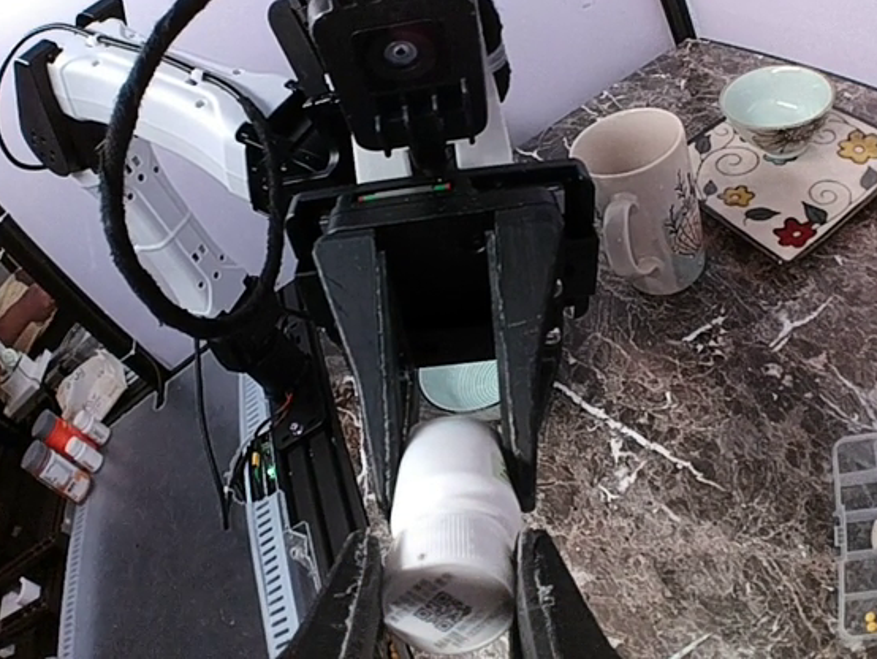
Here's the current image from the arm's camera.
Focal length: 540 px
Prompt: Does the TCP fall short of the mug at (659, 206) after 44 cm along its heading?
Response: no

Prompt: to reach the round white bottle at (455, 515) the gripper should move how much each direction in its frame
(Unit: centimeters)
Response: right 0.1 cm, up 1.2 cm, forward 0.1 cm

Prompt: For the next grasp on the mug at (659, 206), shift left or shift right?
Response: right

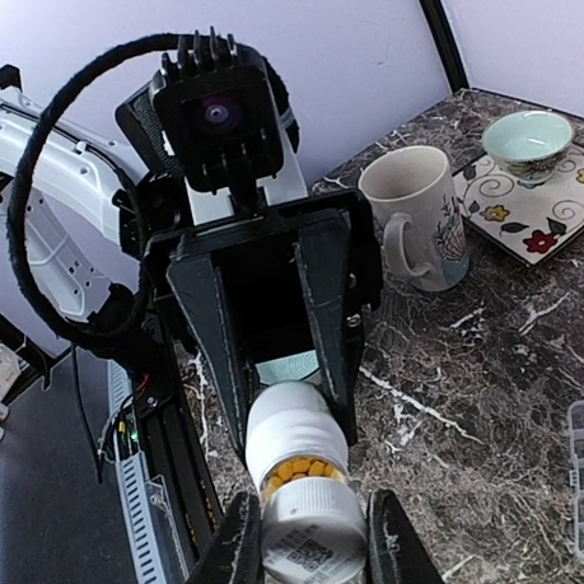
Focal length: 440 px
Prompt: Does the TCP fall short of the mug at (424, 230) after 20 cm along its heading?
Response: yes

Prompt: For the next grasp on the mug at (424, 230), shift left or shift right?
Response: right

